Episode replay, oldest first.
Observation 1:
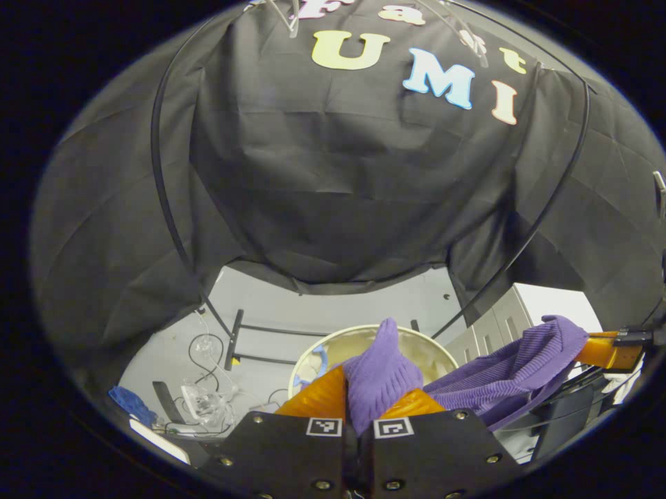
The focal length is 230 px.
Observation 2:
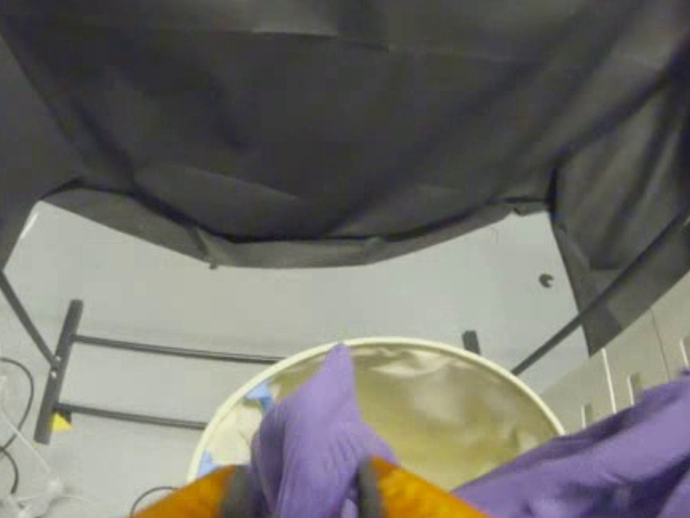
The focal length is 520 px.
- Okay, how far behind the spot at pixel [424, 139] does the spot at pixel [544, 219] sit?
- About 36.3 cm.
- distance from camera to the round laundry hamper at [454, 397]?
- About 52.6 cm.
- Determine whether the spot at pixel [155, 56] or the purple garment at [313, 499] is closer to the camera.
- The purple garment at [313, 499].
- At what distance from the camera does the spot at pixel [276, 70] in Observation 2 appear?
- About 83.6 cm.
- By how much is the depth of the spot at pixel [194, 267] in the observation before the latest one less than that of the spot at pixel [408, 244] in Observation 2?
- 32.6 cm.
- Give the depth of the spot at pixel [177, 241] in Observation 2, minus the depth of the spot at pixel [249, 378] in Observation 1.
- 37.3 cm.
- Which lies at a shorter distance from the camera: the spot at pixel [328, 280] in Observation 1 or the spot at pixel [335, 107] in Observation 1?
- The spot at pixel [335, 107] in Observation 1.
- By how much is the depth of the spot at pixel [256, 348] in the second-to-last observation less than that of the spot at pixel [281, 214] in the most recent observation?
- 28.0 cm.
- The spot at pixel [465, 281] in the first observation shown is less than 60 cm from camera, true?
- Nope.
